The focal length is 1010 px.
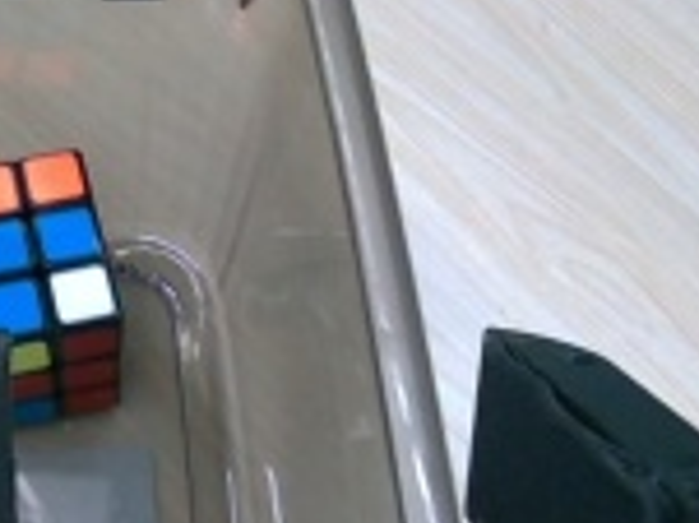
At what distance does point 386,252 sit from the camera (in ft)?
0.642

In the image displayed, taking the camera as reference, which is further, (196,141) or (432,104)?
(432,104)

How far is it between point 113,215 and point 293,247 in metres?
0.108

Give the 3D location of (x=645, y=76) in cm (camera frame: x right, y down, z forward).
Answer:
(10.7, -6.8, 41.0)

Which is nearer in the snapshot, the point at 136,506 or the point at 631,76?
the point at 136,506

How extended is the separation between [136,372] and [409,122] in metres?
0.139

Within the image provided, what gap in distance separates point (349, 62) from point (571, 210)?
17.5cm

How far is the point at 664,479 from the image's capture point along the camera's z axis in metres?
0.077

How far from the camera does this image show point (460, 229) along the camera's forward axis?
0.361m

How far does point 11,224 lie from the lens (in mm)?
258

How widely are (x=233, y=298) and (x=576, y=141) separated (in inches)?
5.81

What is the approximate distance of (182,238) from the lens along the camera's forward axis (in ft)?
1.082

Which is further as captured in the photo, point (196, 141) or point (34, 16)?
point (196, 141)

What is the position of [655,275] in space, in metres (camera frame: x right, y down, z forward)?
(0.100, 0.006, 0.367)

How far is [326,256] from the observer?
214 mm

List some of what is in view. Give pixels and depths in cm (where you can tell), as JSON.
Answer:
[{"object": "clear bin", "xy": [284, 80]}, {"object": "cube", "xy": [2, 280], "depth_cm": 25.0}]

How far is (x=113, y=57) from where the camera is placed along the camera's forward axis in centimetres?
26.7

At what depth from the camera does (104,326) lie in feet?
0.822
